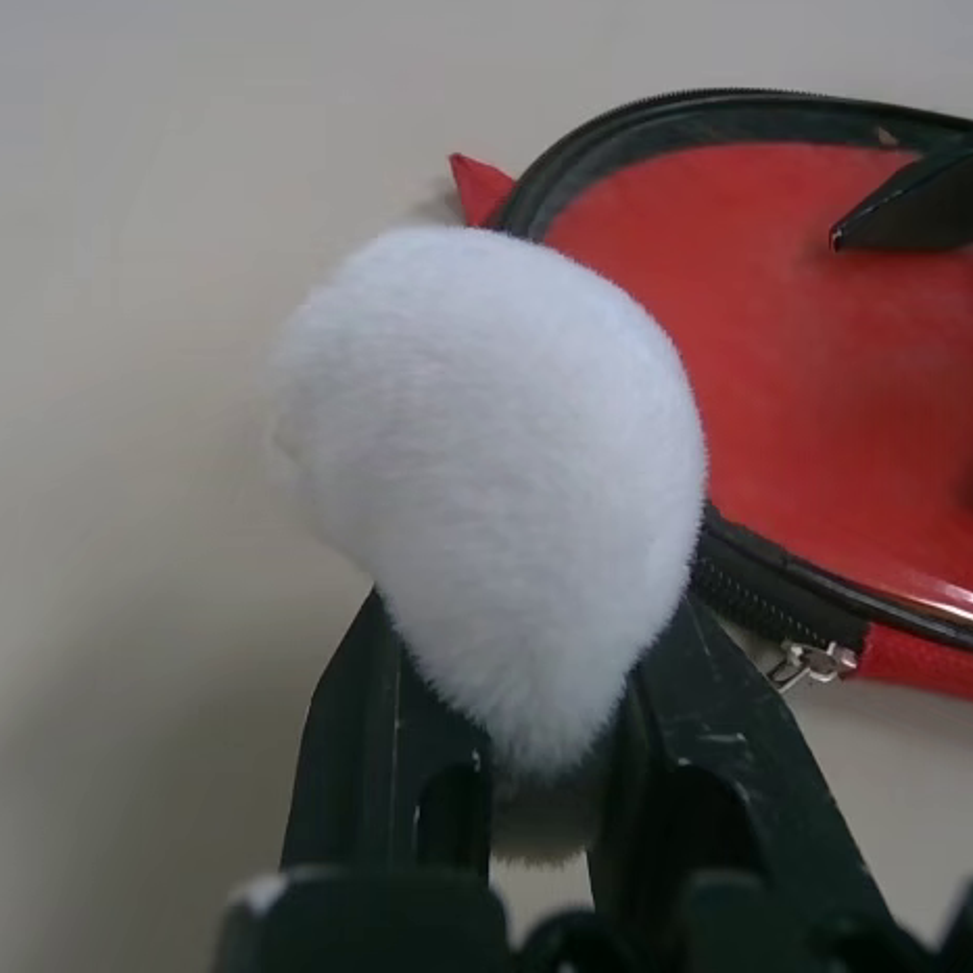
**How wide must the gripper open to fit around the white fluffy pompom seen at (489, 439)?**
roughly 3.1 centimeters

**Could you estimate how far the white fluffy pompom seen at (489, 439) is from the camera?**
roughly 6.1 centimeters

